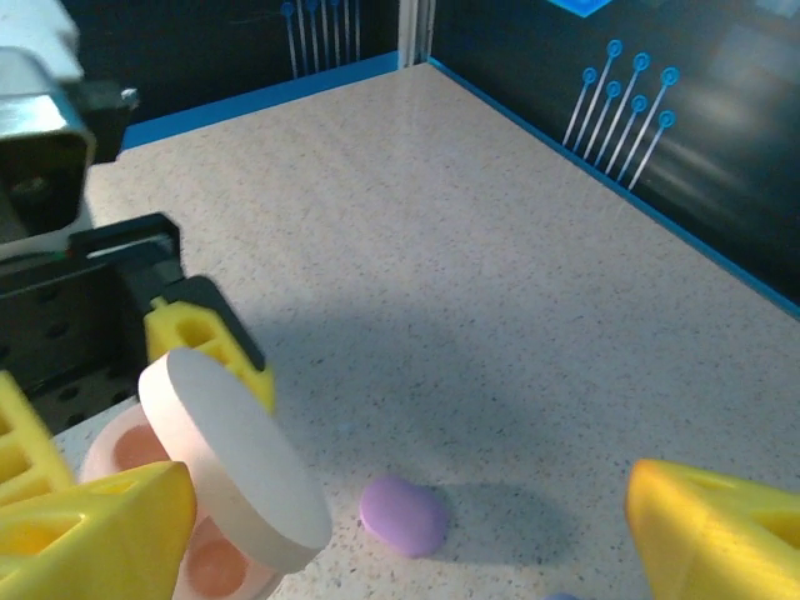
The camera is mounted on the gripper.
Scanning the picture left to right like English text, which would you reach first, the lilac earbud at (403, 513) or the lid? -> the lid
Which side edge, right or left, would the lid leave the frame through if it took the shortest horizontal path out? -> left
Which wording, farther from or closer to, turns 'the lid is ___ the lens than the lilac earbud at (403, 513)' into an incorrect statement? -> farther from
